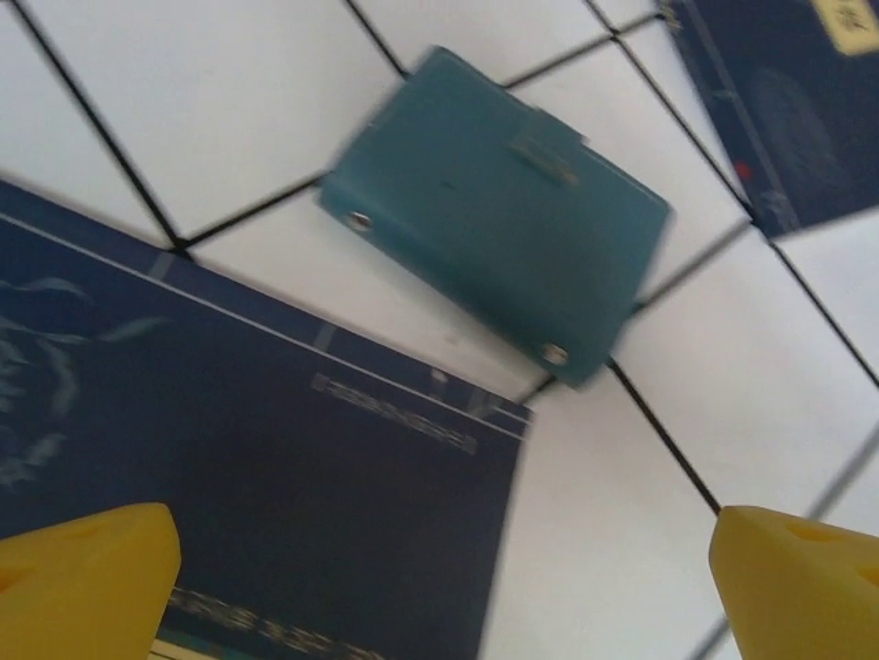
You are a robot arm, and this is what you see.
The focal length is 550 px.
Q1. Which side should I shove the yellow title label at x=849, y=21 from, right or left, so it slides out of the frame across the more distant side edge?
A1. Right.

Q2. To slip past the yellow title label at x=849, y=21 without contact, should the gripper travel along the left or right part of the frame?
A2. Left.

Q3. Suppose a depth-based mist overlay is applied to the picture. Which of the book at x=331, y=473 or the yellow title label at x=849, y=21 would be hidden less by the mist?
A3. The book.

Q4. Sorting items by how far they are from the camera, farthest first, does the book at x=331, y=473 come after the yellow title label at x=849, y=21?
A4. Yes.

